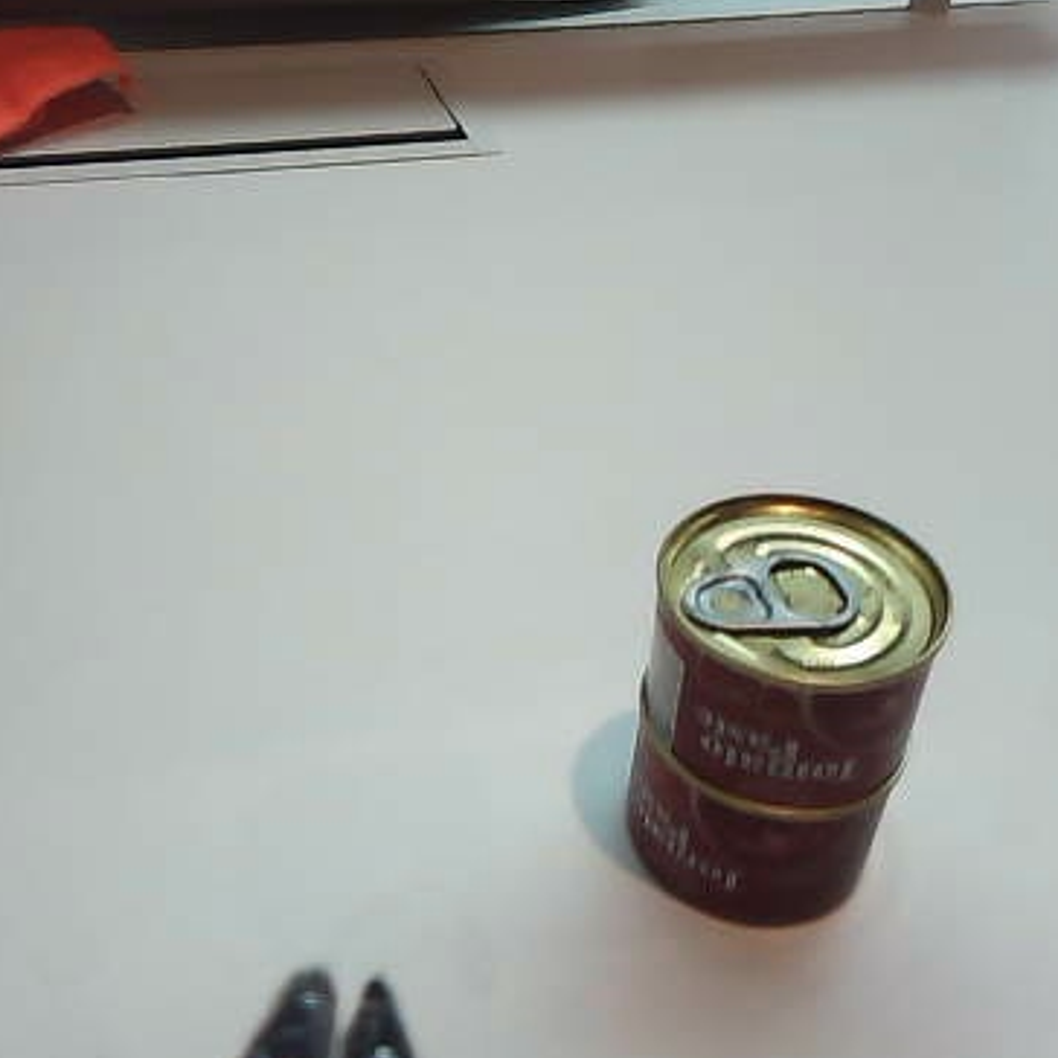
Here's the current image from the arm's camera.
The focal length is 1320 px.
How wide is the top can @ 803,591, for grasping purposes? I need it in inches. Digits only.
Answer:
2.1
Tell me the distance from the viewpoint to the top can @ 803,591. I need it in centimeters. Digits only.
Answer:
24.8
